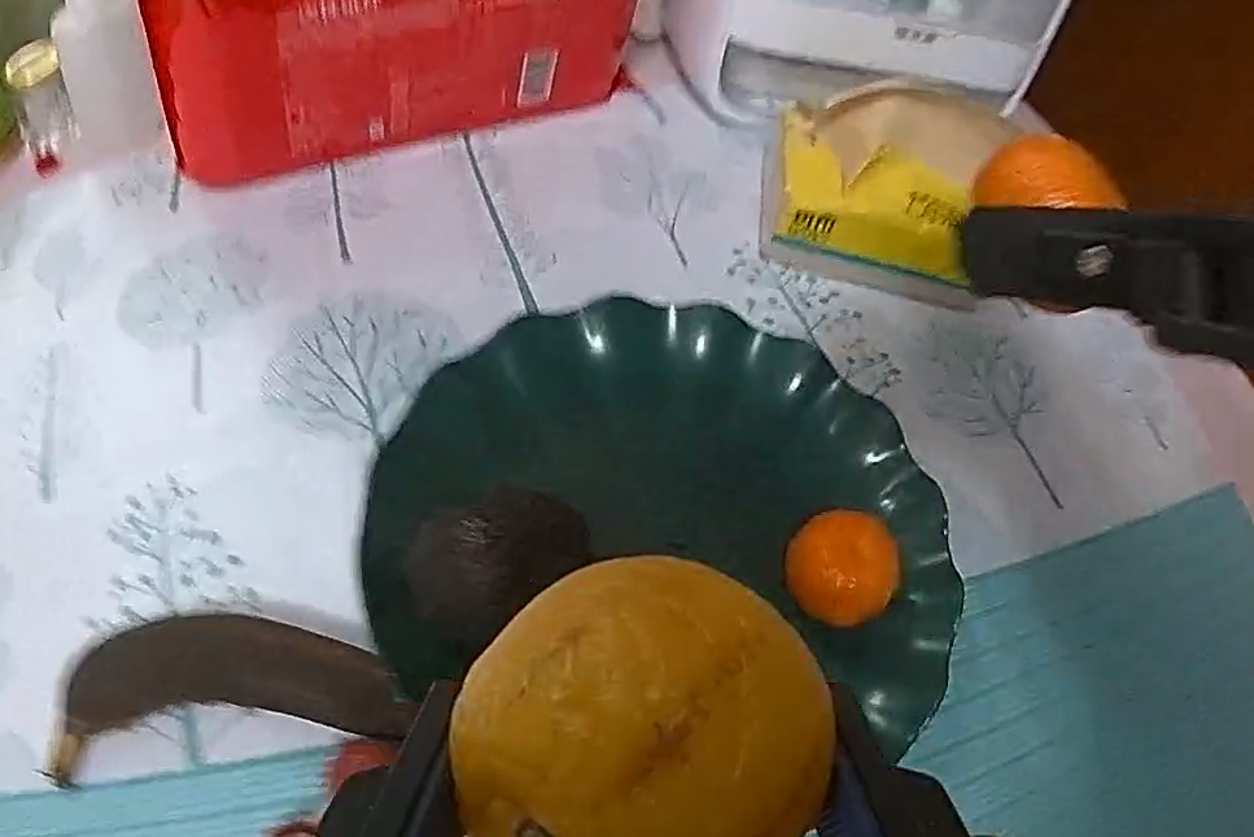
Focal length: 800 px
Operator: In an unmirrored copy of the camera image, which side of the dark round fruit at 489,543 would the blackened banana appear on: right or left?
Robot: left
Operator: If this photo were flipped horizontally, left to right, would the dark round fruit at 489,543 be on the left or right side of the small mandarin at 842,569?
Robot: right
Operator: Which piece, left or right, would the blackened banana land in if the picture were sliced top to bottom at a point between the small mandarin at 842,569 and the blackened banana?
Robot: left
